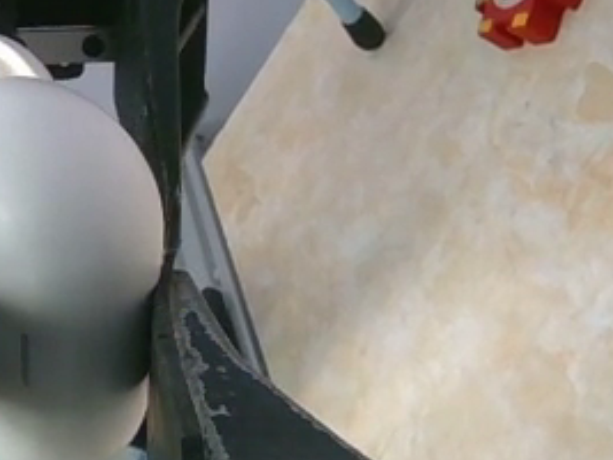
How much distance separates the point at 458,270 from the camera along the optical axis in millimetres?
501

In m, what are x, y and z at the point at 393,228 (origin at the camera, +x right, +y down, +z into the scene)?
(0.044, -0.002, 0.555)

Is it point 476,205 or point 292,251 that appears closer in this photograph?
point 476,205

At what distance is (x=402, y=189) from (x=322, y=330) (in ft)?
0.297

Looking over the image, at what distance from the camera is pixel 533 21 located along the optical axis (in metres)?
0.499

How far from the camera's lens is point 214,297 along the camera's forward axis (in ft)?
2.236

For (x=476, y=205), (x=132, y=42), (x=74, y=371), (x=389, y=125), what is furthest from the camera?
(x=389, y=125)

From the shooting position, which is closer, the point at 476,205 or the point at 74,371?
the point at 74,371

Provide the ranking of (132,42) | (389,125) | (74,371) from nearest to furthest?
(74,371)
(132,42)
(389,125)

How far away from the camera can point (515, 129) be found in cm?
50.5

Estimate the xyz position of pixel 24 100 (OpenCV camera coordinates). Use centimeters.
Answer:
(-3.6, -1.6, 12.2)

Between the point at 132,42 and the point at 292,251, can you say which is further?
the point at 292,251

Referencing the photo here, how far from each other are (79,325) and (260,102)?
25.33 inches

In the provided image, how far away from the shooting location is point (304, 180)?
2.152 ft

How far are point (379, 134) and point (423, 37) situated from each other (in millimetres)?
62

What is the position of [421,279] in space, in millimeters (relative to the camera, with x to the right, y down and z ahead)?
(54, 24, 524)

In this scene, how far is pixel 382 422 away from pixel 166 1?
1.167 ft

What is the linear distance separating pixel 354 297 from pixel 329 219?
0.219 ft

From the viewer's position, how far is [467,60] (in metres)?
0.556

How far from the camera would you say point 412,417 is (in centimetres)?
49.1

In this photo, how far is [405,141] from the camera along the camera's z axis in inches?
22.72

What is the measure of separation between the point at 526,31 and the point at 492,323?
0.464ft

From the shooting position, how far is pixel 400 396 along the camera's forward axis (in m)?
0.501
